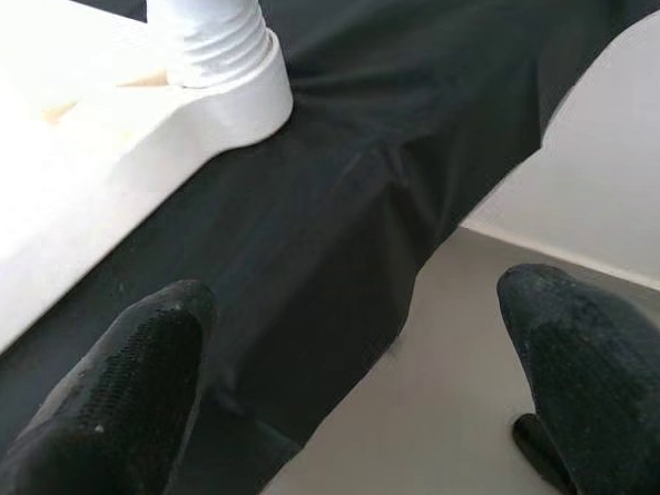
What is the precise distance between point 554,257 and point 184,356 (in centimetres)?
85.2

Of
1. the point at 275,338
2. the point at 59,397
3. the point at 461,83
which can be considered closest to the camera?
the point at 59,397

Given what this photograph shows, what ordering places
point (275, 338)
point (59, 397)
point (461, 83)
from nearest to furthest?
point (59, 397) < point (275, 338) < point (461, 83)

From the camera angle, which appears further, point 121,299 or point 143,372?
point 121,299

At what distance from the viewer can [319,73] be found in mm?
252

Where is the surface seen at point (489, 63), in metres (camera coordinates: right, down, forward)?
(0.083, -0.096, 0.235)

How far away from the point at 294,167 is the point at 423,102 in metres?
0.073

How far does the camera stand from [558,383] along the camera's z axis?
0.252 ft

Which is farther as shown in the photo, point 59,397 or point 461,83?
point 461,83

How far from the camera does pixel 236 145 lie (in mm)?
220

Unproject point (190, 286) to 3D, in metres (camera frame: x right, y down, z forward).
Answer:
(-0.029, 0.008, 0.093)

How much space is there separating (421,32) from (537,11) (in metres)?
0.066

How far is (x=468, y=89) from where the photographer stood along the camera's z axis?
227mm

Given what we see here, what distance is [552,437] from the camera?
0.264 feet

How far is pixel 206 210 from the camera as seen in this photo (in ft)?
0.666

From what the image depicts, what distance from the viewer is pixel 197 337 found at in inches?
3.34

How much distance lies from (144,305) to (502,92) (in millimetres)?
216

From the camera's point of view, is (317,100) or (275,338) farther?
(317,100)

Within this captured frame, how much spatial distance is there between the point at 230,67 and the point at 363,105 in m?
0.069

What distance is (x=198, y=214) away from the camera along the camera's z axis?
0.203m

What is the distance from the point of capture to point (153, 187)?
0.199 m

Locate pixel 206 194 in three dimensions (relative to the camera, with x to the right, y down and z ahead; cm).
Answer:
(-5.7, -2.5, 20.9)
